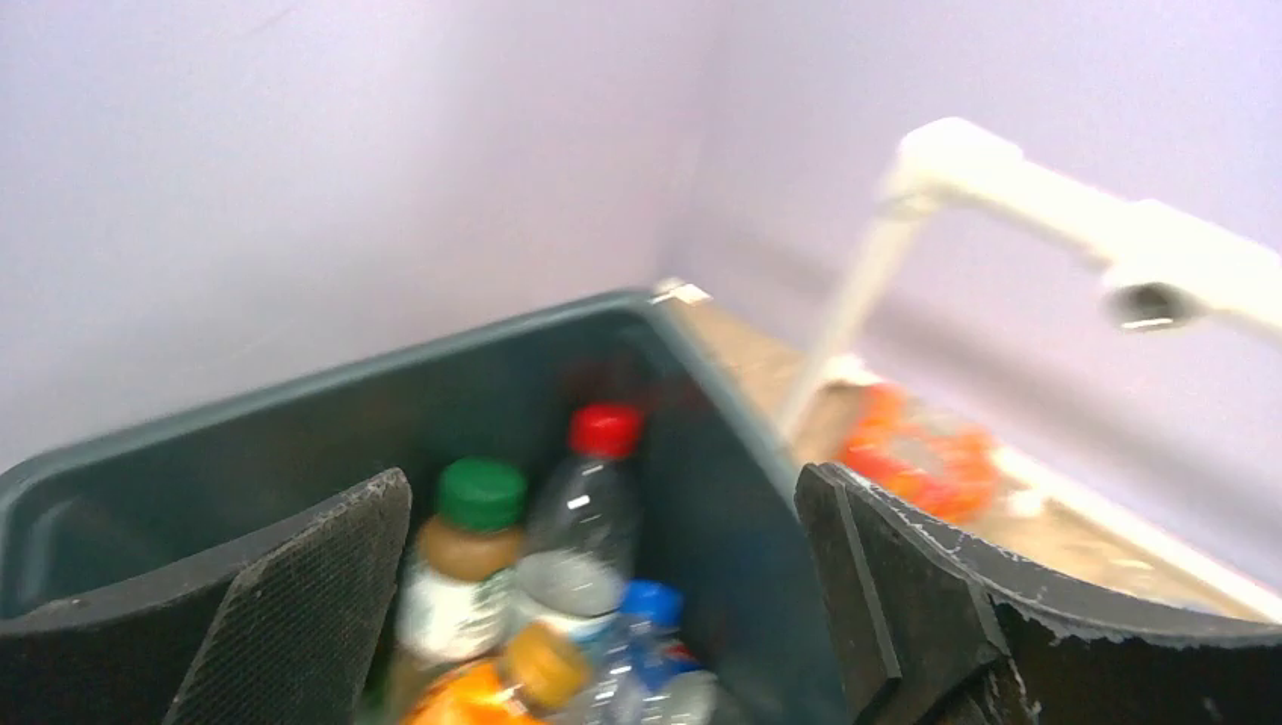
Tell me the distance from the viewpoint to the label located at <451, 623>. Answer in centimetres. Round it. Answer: I'd say 31 centimetres.
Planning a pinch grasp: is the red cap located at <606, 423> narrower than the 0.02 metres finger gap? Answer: no
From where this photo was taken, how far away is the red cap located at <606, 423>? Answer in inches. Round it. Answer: It's roughly 13 inches from the lens.
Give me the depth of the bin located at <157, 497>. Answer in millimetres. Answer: Depth: 251 millimetres.
